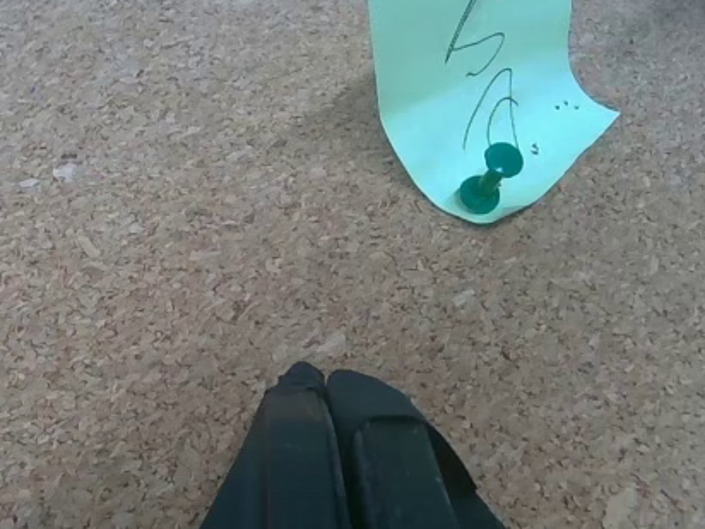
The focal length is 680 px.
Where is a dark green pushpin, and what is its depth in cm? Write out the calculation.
Position in the image: (503, 160)
Edges: (468, 210), (514, 146)
Apparent size = √((514 - 468)² + (210 - 146)²) = 79 px
Real size ≈ 1.4 cm
Distance from the camera = focal length · real size / apparent size = 680 · 1.4 / 79 = 12.1 cm
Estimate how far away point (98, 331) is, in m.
0.11
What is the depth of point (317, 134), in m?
0.14
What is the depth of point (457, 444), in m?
0.10
